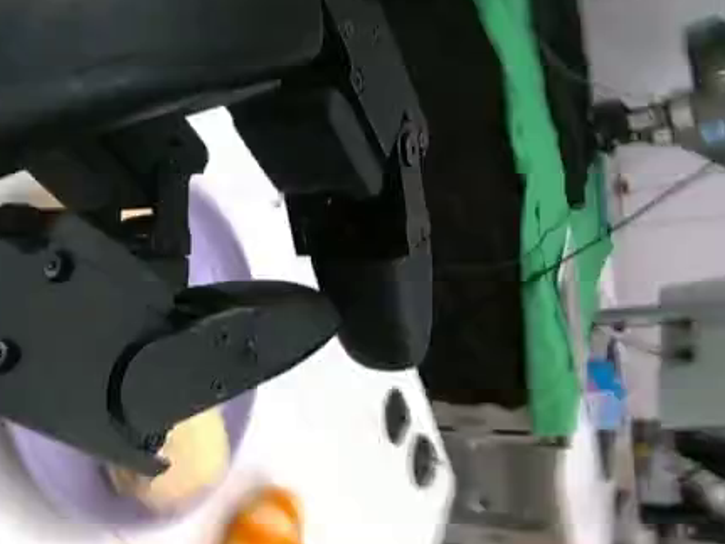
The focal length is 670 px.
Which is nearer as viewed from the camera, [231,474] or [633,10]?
[231,474]

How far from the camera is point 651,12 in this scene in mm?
1736

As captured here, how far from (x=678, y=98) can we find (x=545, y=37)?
1.014 feet

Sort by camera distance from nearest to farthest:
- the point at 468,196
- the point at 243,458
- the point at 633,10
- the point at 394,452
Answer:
the point at 243,458, the point at 394,452, the point at 468,196, the point at 633,10

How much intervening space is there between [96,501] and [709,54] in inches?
46.04

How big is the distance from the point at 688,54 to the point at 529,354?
611 millimetres

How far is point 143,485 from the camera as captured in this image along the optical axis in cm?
34.1

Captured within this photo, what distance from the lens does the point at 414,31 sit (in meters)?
0.87

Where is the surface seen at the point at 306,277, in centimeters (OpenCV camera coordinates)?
(-4.7, 0.4, 56.4)

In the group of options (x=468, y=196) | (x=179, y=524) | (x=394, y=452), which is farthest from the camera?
(x=468, y=196)

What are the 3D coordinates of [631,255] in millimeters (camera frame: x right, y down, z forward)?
(794, -52, 1993)

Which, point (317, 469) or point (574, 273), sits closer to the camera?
point (317, 469)

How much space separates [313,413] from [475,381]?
0.56m

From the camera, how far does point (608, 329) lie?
1671 mm

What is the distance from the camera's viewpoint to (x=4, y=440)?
30.5 centimetres

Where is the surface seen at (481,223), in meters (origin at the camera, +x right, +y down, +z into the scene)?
(0.169, -0.071, 0.953)

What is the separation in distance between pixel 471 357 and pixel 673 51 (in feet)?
3.95

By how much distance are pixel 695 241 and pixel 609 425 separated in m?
0.78

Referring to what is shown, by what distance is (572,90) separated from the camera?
1148mm

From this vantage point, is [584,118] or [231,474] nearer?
[231,474]

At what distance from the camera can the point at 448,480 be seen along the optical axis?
2.650 feet

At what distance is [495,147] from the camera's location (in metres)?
0.90

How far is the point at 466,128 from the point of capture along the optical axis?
903 mm
